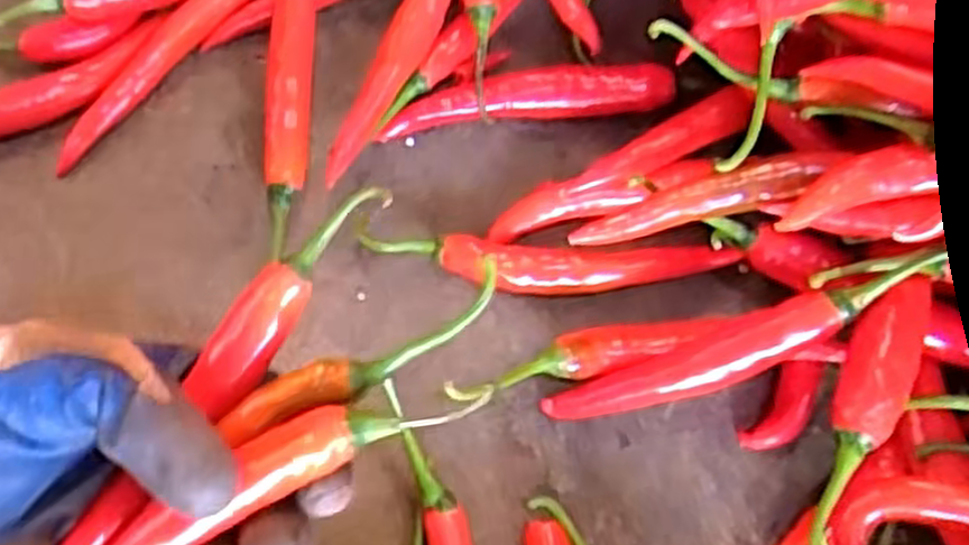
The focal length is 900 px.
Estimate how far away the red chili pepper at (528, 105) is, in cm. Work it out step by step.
Edge pixels: (387, 122), (676, 90)
True size ≈ 13.1 cm
Size in pixels = √((676 - 387)² + (122 - 90)²) = 291 px
Distance = focal length · true size / size in pixels = 900 · 13.1 / 291 = 40.5 cm
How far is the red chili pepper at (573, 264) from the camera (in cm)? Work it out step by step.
Edge pixels: (359, 240), (743, 259)
True size ≈ 16.1 cm
Size in pixels = √((743 - 359)² + (259 - 240)²) = 384 px
Distance = focal length · true size / size in pixels = 900 · 16.1 / 384 = 37.7 cm
